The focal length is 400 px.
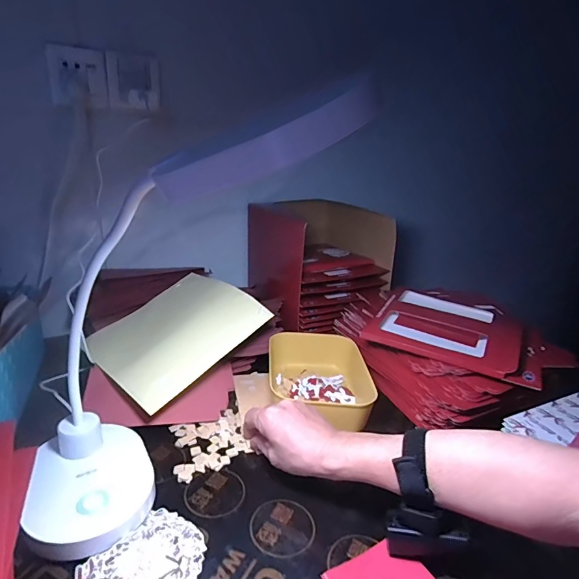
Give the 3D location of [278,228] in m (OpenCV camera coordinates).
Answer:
(-0.024, -0.126, 0.829)

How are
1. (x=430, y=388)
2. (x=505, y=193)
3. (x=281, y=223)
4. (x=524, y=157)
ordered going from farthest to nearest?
(x=281, y=223) > (x=430, y=388) > (x=505, y=193) > (x=524, y=157)

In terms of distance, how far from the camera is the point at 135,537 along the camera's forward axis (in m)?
0.361

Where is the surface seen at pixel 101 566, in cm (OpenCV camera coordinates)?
(-15.8, 23.3, 33.7)

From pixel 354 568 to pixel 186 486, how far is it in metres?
0.188

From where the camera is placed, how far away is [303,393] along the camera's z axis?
1.893 ft

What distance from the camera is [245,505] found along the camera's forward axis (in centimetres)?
41.3

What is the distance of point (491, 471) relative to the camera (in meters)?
0.310

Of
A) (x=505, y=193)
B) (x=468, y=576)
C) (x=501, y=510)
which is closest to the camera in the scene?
(x=501, y=510)

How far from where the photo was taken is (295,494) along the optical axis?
42.9cm

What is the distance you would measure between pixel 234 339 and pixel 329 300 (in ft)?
0.739

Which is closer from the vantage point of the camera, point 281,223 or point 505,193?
point 505,193

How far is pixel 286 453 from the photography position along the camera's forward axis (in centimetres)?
41.0

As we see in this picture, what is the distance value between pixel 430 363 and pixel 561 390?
0.676 feet

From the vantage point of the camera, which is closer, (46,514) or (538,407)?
(46,514)

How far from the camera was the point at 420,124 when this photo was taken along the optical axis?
551mm

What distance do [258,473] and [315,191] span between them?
57.9 cm

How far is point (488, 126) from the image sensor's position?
0.423m

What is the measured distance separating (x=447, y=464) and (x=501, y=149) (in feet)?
1.048

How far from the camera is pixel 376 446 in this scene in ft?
1.243

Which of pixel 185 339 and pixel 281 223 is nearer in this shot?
pixel 185 339

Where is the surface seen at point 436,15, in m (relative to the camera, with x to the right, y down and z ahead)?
(0.170, -0.316, 0.463)

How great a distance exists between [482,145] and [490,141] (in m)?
0.021
